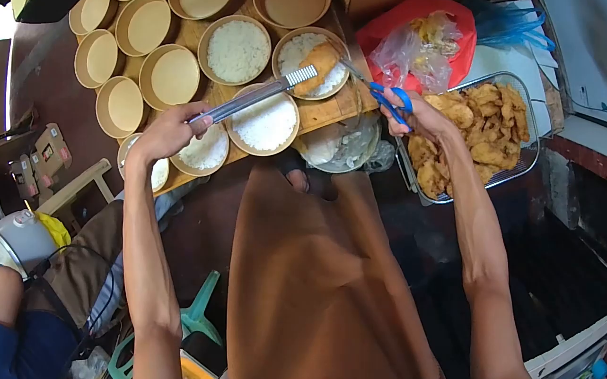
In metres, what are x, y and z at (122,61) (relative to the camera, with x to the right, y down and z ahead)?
(-0.412, -0.311, 0.533)

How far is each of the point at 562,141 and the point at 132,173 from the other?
1.80 meters

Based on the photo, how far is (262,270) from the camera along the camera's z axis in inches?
17.44

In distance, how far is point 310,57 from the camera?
1.591 feet

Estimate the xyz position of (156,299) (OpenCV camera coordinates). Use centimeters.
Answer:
(-20.1, 14.6, 33.9)

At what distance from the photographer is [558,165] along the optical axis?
114.2cm

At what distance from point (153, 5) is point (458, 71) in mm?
705

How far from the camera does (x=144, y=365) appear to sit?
0.809 feet

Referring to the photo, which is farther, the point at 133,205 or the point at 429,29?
the point at 429,29

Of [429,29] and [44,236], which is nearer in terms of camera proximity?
[429,29]

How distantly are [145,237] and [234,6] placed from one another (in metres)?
0.48

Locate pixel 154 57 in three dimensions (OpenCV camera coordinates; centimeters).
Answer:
(-31.6, -29.5, 52.5)

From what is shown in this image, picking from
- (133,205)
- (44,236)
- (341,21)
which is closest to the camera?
(133,205)

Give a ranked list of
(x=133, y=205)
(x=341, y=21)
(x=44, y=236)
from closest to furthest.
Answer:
(x=133, y=205) < (x=341, y=21) < (x=44, y=236)

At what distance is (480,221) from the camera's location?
1.242ft

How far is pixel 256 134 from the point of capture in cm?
59.3

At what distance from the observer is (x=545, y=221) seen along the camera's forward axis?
4.326 feet

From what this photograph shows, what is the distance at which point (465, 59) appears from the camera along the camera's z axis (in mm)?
571

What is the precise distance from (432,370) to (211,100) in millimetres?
610

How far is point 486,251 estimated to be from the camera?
0.36 m

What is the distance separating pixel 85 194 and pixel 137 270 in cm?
165.4

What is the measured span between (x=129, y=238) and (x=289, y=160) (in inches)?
38.97
